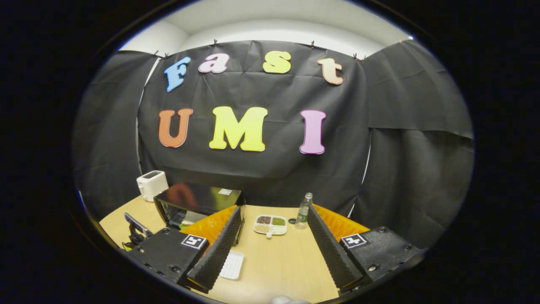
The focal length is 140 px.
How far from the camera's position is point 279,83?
29.05 inches

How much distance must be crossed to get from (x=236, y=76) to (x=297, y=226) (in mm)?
1046

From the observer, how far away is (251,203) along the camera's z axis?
836 millimetres

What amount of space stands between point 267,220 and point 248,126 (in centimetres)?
59.9

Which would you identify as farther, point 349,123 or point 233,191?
point 349,123

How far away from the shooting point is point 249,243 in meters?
0.448

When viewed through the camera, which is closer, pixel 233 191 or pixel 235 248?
pixel 235 248

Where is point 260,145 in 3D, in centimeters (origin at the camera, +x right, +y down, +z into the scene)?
(-6.4, -6.2, 79.5)

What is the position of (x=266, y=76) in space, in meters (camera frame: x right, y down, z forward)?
(-0.032, -0.565, 0.728)

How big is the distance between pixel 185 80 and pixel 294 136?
90.1cm

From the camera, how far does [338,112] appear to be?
741 millimetres

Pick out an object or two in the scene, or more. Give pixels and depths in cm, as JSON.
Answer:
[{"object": "divided snack dish", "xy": [271, 224], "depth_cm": 58.4}, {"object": "oven", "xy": [196, 202], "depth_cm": 43.4}]

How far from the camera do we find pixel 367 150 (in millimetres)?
771

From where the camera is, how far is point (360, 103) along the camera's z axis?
2.412 ft

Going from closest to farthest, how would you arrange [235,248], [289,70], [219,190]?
[235,248]
[219,190]
[289,70]

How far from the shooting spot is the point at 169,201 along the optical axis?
0.394 meters

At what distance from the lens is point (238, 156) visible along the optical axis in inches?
31.31

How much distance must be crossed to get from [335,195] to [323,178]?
185mm
